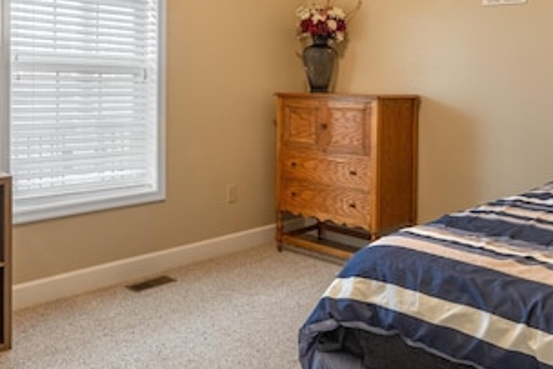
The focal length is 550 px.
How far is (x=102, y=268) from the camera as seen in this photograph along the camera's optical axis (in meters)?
3.24

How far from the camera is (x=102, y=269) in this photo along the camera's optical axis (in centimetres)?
324

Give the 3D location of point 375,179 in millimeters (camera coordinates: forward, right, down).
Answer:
(3406, 596, -48)

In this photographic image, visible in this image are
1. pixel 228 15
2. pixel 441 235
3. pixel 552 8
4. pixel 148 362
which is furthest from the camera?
pixel 228 15

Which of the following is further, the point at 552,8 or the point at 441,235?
the point at 552,8

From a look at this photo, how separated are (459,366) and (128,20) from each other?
259 centimetres

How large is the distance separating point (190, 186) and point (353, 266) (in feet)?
6.92

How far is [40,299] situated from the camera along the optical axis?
2.99 meters

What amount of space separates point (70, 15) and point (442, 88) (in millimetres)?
2329

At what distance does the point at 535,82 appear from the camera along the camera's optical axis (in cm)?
319

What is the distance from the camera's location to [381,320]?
1555 mm

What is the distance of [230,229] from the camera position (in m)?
3.94

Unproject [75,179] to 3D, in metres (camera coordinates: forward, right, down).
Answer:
(3.10, -1.13, -0.04)

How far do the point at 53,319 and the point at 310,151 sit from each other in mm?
1830

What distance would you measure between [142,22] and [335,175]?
1.54 m

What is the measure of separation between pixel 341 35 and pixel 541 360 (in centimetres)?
297

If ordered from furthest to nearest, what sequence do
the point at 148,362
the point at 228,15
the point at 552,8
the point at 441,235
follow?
the point at 228,15 > the point at 552,8 > the point at 148,362 > the point at 441,235

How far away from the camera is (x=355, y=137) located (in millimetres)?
3458

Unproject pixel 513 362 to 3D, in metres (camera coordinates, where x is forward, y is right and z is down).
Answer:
(1.31, 0.52, 0.38)

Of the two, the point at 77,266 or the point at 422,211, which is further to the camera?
the point at 422,211

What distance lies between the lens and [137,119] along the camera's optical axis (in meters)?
3.34

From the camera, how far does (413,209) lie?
12.5 ft

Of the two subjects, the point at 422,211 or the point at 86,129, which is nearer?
the point at 86,129
